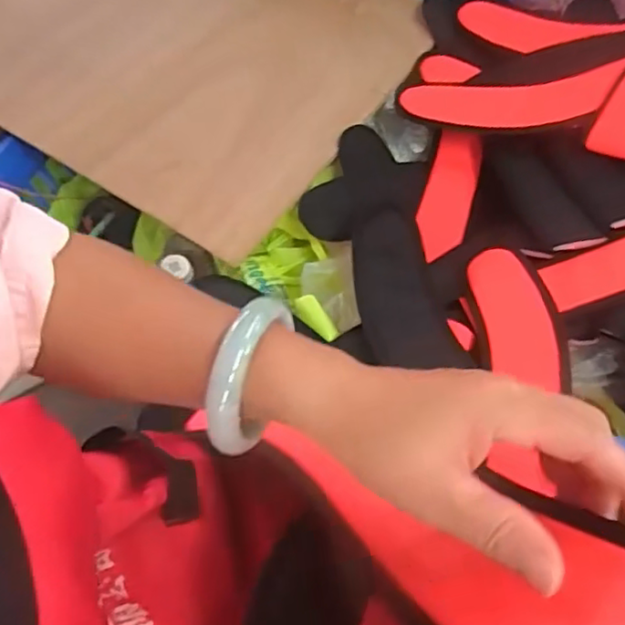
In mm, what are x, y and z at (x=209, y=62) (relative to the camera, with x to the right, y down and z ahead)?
(-121, -309, 786)

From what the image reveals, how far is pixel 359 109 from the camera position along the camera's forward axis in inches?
28.87

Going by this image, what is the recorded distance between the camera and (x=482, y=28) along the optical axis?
0.77 metres

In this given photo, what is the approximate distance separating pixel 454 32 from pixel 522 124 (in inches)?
6.79

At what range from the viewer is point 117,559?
1.309 ft

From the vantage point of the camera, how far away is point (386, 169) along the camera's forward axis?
73.0 centimetres

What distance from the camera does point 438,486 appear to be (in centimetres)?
23.5

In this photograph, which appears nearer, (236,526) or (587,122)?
(236,526)

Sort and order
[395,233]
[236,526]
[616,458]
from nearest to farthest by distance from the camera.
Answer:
[616,458] → [236,526] → [395,233]

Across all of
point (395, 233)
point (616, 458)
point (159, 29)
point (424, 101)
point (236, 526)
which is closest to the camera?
point (616, 458)

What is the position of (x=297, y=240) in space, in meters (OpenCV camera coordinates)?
(-0.012, -0.085, 0.732)

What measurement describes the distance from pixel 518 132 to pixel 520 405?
1.836ft

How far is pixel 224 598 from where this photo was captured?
0.42 m

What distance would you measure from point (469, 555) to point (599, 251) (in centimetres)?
45.9

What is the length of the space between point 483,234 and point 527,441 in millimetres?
466

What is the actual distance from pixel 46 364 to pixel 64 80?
549 mm

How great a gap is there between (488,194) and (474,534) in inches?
23.58

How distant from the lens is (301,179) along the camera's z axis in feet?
2.36

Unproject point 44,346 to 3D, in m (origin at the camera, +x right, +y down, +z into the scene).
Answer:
(-0.128, 0.016, 0.337)

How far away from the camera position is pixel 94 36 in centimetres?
80.6

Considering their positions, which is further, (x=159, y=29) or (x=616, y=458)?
(x=159, y=29)

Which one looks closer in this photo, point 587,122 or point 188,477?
point 188,477

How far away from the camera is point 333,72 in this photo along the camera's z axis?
0.77 m
